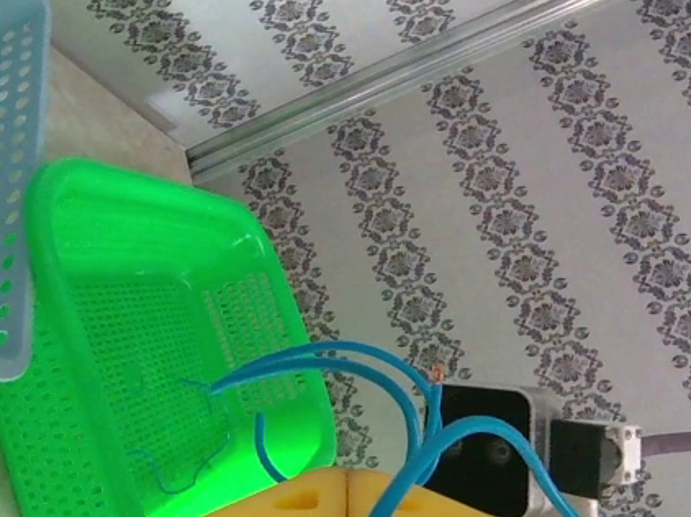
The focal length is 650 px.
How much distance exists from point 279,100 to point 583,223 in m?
0.406

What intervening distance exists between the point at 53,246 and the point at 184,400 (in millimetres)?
284

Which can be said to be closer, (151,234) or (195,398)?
(151,234)

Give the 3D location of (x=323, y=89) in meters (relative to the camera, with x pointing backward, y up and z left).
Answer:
(-0.839, 0.220, 0.029)

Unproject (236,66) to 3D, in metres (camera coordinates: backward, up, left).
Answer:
(-0.757, 0.226, 0.128)

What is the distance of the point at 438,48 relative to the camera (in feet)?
2.656

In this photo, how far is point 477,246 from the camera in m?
0.757

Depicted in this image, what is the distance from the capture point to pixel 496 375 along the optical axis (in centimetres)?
71.2

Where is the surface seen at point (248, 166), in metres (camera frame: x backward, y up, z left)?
(-0.881, 0.126, 0.133)

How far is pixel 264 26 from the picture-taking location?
71.5 cm

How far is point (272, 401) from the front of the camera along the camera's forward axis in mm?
654

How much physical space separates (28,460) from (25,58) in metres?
0.252

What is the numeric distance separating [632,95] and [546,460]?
65.7 centimetres

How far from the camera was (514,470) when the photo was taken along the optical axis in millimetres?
203

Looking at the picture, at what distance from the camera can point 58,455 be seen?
337 millimetres

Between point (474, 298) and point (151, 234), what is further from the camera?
point (474, 298)

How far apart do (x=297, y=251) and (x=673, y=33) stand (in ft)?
1.696

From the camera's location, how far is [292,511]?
0.077 metres

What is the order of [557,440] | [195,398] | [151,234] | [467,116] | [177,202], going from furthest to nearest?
[467,116], [195,398], [151,234], [177,202], [557,440]

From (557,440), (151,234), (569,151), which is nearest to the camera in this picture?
(557,440)

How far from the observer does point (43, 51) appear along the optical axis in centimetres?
41.1

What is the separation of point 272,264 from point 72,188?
1.010 ft

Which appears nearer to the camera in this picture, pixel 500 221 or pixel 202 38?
pixel 202 38
